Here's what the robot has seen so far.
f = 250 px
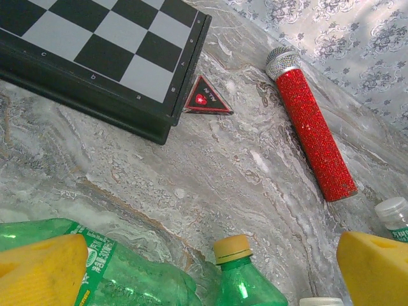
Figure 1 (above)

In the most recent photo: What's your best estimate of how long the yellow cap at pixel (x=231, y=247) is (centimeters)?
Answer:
2.9 centimeters.
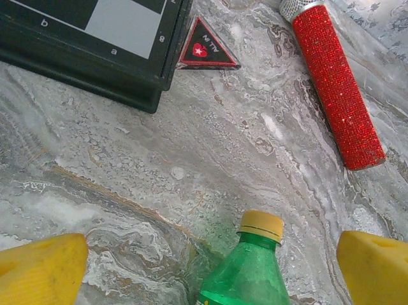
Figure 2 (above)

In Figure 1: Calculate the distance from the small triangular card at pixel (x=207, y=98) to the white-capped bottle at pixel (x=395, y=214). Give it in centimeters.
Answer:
28.5 centimeters.
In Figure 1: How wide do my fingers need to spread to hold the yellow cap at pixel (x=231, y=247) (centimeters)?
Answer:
1.8 centimeters.
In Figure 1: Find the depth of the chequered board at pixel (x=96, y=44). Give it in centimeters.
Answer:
22.3 centimeters.
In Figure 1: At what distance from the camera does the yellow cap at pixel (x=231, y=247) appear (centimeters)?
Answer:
20.0 centimeters.
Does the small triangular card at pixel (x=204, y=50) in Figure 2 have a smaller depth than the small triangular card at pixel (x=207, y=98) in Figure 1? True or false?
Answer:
True.
